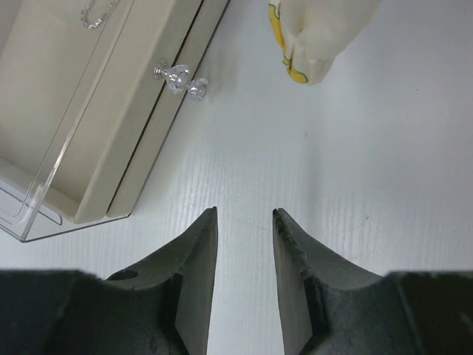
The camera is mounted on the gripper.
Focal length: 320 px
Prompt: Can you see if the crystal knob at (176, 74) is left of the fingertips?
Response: yes

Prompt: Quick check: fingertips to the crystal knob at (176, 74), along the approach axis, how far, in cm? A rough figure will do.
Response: around 11 cm

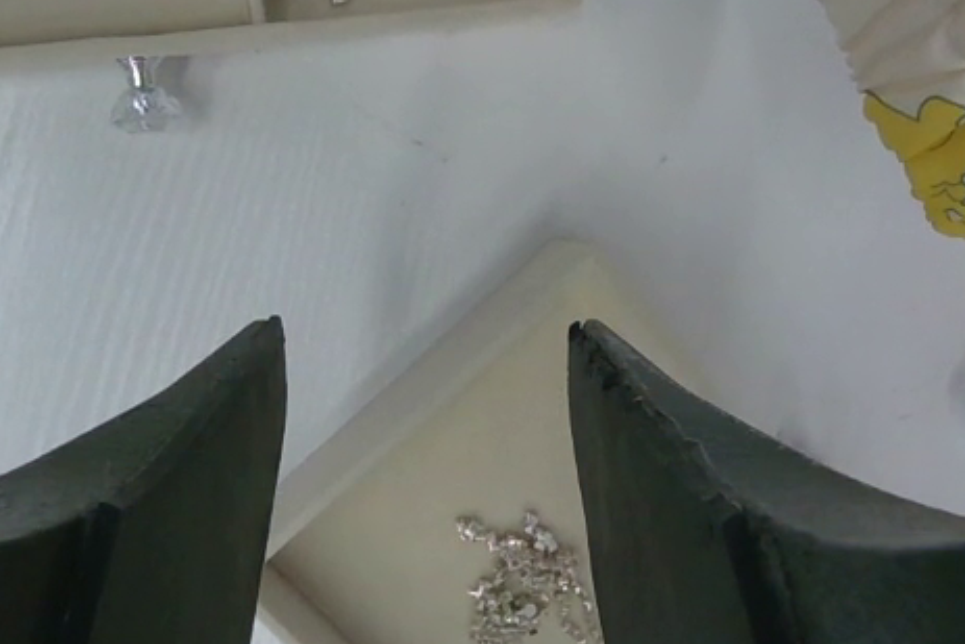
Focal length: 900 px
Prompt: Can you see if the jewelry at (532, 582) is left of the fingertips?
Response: no

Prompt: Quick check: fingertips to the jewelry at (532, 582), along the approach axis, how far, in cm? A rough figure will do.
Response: around 1 cm

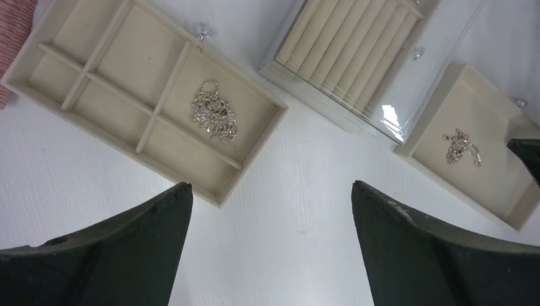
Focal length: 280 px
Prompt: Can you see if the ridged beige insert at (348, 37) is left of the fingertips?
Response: no

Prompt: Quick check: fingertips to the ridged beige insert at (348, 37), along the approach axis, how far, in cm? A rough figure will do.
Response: around 22 cm

